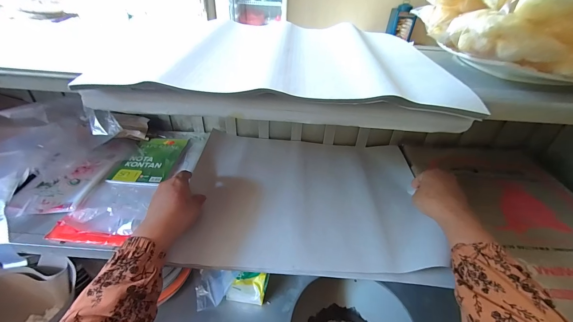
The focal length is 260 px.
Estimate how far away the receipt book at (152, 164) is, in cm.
55.1
